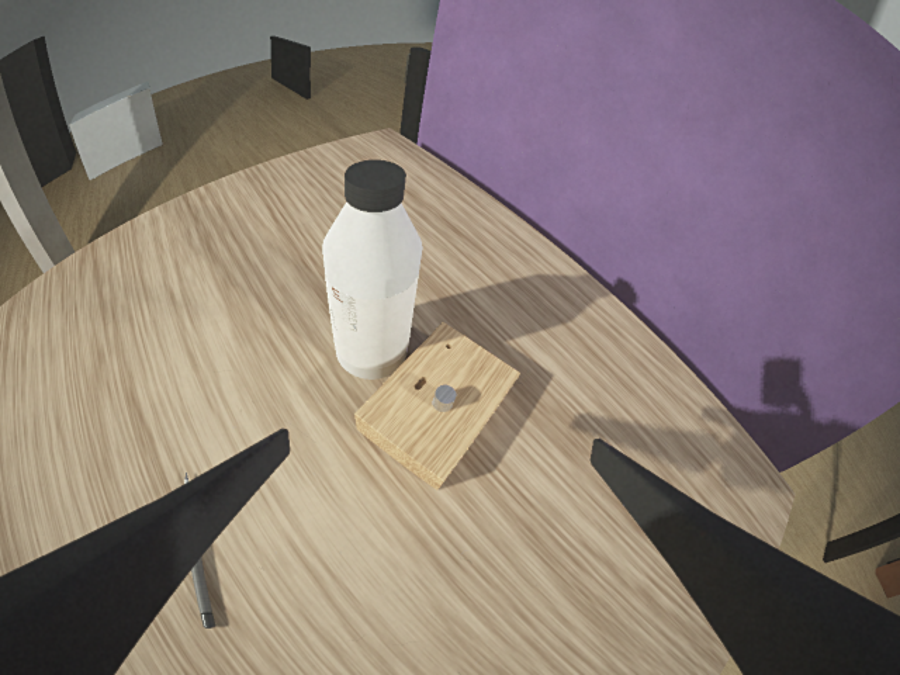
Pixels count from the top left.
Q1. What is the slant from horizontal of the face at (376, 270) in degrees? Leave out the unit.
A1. 63

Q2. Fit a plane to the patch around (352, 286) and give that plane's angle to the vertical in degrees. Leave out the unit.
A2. 0

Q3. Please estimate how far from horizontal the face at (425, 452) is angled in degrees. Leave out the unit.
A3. 0

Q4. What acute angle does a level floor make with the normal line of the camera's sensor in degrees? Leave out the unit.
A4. 53

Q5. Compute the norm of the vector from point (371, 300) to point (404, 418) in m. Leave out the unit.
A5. 0.08

